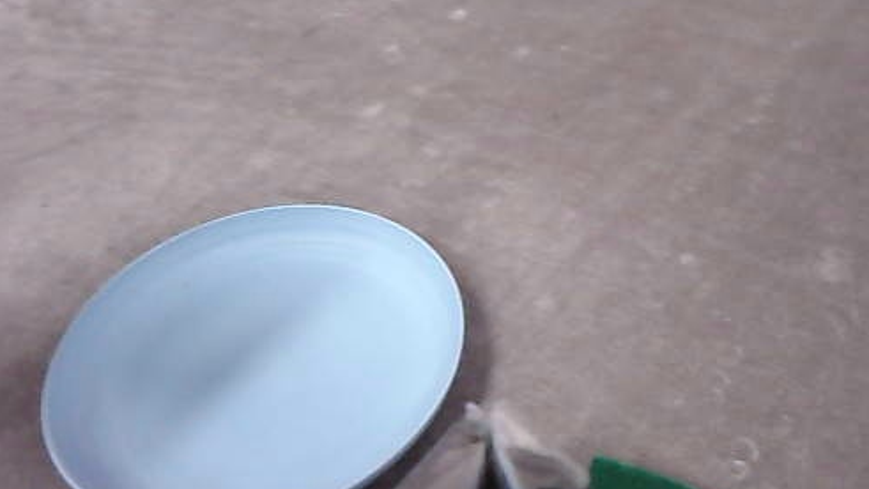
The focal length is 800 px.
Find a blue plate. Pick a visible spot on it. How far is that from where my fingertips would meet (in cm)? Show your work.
Where the fingertips would meet: pixel (489, 429), depth ≈ 13.4 cm
Blue plate: pixel (269, 357), depth ≈ 40.7 cm
Forward = object depth - fingertip depth = 40.7 - 13.4 = 27.3 cm
Right of the fingertips ≈ -11.2 cm
Down from the fingertips ≈ 1.6 cm
Distance = √(forward² + right² + down²) = √(27.3² + (-11.2)² + 1.6²) = 29.6 cm
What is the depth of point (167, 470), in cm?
36.3
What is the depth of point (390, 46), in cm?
61.9
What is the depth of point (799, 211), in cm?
46.2
